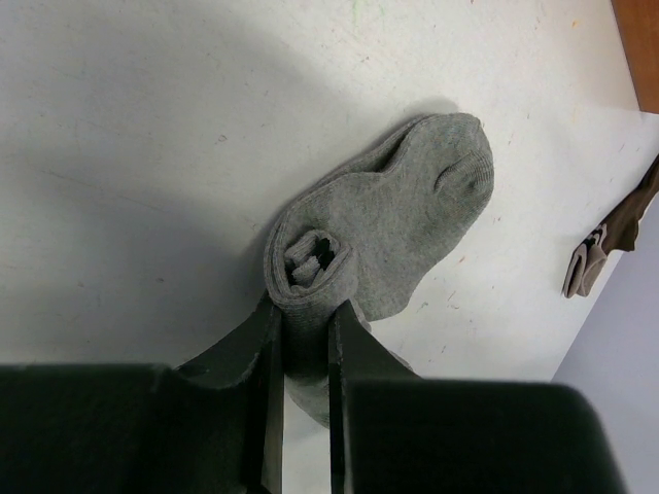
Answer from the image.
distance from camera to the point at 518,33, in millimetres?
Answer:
~198 millimetres
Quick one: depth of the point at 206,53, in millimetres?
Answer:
~109 millimetres
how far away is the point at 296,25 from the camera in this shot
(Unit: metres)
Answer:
~0.122 metres
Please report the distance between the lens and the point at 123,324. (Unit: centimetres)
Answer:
~12.5 centimetres
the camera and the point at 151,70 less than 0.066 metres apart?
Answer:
nope
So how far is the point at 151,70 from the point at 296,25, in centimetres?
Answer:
~4.7 centimetres
